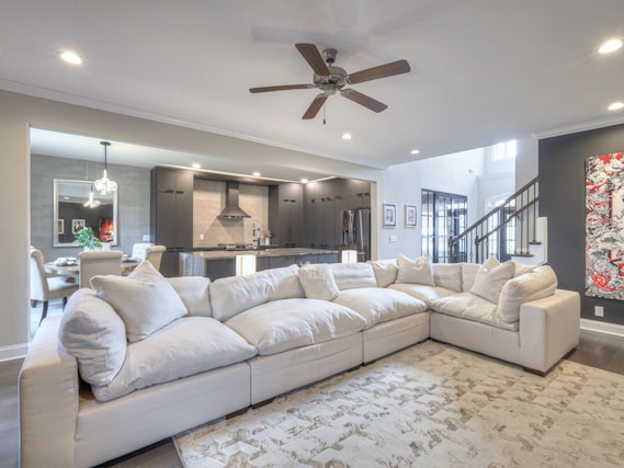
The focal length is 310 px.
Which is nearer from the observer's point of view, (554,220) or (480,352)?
(480,352)

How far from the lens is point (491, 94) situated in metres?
3.13

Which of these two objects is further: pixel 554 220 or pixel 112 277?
pixel 554 220

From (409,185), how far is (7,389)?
278 inches

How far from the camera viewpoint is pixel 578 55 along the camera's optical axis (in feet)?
7.86

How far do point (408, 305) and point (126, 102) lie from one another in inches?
151

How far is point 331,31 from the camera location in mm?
2205

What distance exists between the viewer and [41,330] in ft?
7.01

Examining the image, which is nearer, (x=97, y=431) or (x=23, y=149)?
(x=97, y=431)

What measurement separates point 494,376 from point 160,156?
600cm

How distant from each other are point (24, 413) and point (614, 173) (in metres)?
5.78

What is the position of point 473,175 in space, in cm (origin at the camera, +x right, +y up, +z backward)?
(511, 183, -959)

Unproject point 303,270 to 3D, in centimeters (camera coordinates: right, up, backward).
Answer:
(-8, -39, -331)

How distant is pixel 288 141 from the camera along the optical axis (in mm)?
5001

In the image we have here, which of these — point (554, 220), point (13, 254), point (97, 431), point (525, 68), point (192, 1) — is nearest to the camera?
point (97, 431)

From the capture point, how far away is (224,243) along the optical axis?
7835 millimetres

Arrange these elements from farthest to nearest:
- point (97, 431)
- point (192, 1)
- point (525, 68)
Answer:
point (525, 68) → point (192, 1) → point (97, 431)

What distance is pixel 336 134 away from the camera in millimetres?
4575

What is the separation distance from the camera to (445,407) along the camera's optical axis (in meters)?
2.18

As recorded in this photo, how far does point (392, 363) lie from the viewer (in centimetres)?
295

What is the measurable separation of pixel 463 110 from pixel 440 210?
5.25m

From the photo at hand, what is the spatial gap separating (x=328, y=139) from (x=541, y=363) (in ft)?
12.6

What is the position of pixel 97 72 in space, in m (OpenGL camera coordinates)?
(-1.95, 1.47, -2.91)
